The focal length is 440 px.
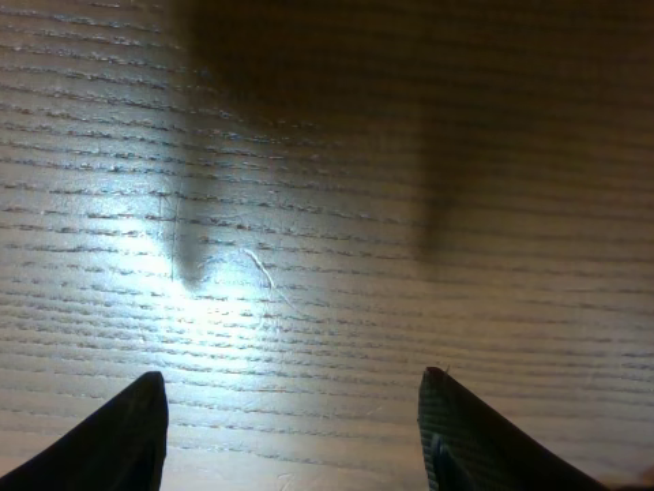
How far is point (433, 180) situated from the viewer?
10.6cm

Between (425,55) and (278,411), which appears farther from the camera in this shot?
(278,411)

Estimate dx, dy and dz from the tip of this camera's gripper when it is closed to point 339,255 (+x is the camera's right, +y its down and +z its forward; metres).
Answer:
(0.011, -0.032, 0.017)

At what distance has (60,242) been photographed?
0.10 metres

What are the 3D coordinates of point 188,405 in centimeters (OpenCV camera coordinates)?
(-4.2, 4.8, 13.0)

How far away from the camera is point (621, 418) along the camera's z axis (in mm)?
155

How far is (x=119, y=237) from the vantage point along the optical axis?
10.2 cm

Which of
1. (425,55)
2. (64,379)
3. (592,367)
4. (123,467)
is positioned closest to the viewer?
(123,467)

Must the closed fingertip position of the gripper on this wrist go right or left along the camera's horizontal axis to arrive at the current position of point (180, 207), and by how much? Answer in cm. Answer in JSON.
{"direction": "left", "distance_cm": 2.6}

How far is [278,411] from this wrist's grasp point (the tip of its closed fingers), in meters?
0.04

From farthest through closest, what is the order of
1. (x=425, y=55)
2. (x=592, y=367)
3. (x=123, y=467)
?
(x=592, y=367) → (x=425, y=55) → (x=123, y=467)

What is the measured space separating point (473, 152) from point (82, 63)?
85mm

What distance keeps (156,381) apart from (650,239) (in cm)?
12.7

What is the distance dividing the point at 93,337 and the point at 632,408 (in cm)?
17.1

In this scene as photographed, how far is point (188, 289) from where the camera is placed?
0.11 meters

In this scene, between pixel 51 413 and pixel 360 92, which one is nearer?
pixel 360 92

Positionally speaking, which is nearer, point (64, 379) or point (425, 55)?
point (425, 55)

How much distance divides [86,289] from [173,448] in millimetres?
63

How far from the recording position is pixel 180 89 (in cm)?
8.9

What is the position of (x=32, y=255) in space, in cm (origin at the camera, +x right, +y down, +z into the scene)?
(-7.2, 0.2, 10.1)

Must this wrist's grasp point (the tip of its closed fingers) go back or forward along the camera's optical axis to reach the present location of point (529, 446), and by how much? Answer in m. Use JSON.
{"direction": "back", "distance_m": 0.030}

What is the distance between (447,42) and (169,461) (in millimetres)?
144

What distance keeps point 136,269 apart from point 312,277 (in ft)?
0.14

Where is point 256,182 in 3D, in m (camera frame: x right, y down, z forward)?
(-0.016, -0.014, 0.100)

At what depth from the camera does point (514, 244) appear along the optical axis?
11.7 cm

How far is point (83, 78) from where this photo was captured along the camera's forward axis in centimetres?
8.5

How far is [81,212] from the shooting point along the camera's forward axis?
3.86 inches
